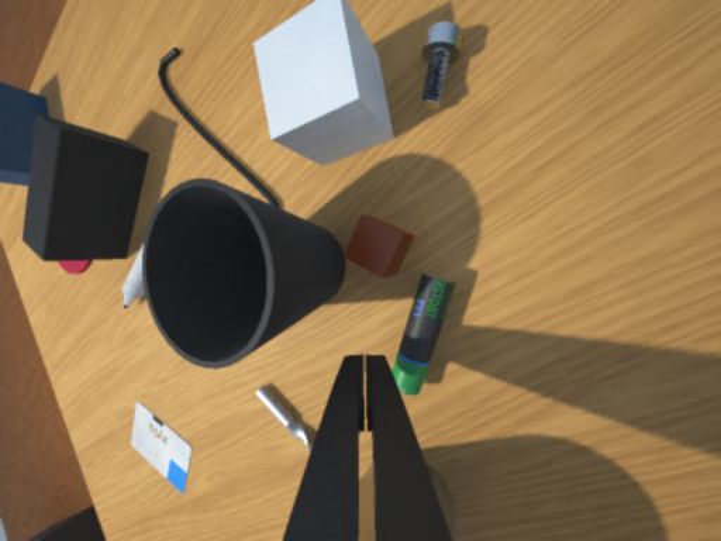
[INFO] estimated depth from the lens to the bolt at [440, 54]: 5.4 inches
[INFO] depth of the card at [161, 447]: 10.9 inches
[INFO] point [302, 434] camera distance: 7.8 inches
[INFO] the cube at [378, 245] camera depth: 5.7 inches
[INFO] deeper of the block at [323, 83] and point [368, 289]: point [368, 289]
